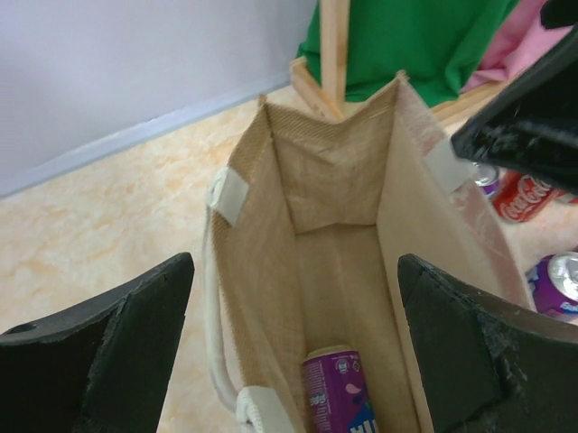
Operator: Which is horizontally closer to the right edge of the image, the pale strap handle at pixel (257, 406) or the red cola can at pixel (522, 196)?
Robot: the red cola can
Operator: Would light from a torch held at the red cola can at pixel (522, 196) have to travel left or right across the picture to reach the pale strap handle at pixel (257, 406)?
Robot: left
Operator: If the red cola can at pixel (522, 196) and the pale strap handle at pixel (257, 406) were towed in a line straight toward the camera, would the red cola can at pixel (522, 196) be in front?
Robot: no
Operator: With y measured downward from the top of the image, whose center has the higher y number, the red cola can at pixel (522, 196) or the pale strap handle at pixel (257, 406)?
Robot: the pale strap handle
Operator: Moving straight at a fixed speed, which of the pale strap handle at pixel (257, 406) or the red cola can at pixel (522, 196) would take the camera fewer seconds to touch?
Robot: the pale strap handle
